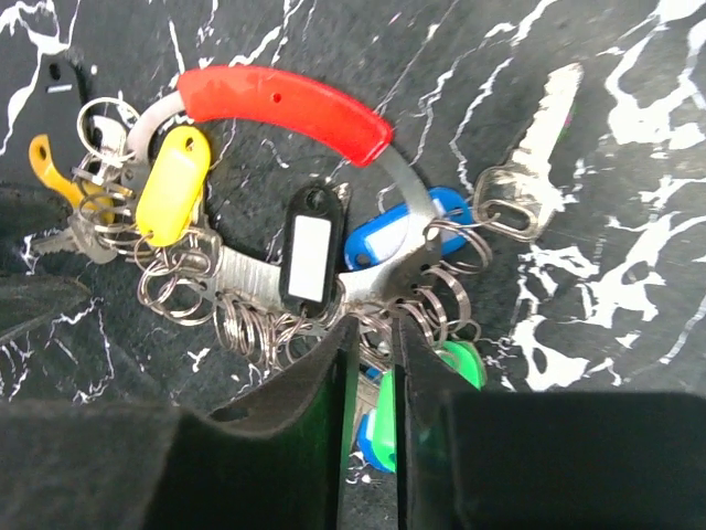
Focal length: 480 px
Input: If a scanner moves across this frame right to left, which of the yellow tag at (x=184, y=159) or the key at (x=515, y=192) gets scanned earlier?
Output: the key
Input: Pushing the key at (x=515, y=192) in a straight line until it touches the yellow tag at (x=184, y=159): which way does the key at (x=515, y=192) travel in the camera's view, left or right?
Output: left
